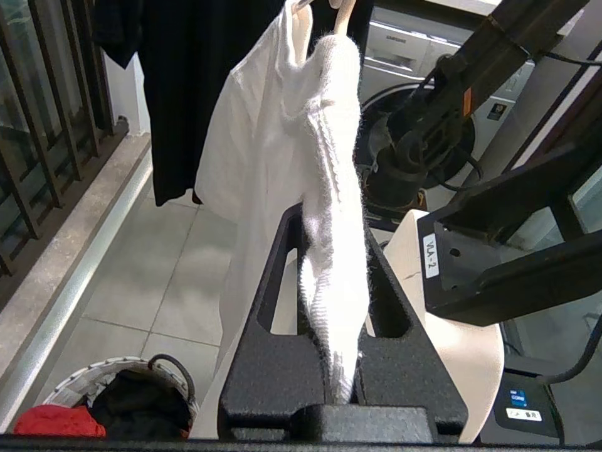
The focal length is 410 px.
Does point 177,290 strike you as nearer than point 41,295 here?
No

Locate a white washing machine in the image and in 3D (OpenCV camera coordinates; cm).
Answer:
(404, 56), at (32.9, -54.3, 132.1)

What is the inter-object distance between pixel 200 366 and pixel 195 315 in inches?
7.23

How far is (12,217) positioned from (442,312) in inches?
45.00

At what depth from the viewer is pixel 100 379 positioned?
36.24 inches

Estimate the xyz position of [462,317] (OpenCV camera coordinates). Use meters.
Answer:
(0.111, 0.063, 0.283)

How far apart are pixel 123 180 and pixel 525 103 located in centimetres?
140.4

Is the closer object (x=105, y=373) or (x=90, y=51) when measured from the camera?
(x=105, y=373)

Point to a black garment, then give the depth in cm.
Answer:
(184,81), 81.7 cm

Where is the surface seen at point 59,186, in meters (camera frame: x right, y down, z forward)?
(-0.723, -0.119, 1.180)

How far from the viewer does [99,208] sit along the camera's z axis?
1.259 meters

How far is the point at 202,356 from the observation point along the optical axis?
50.40 inches

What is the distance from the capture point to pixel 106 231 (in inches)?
53.23

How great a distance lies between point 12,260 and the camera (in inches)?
40.70

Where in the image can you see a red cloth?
(59, 420)

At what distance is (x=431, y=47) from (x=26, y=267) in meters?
1.350

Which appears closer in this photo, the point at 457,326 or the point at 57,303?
the point at 457,326

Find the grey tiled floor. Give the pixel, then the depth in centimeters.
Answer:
(146, 269), 145.2 centimeters

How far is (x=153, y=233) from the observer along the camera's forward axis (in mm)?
1566

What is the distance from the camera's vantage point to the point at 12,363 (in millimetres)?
936

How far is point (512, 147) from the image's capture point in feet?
4.923
